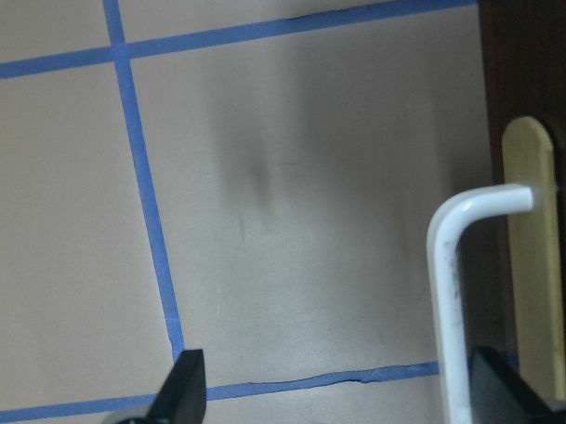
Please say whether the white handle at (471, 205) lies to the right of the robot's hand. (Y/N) Y
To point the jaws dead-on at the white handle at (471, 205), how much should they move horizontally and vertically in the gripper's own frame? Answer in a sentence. The in-plane displacement from the gripper axis to the white handle at (471, 205) amounts to 55 millimeters right and 55 millimeters up.
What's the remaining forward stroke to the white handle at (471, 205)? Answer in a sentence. The forward distance from the fingertips along the gripper's axis to the white handle at (471, 205) is 17 millimeters.
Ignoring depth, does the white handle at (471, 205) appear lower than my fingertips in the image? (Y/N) N.
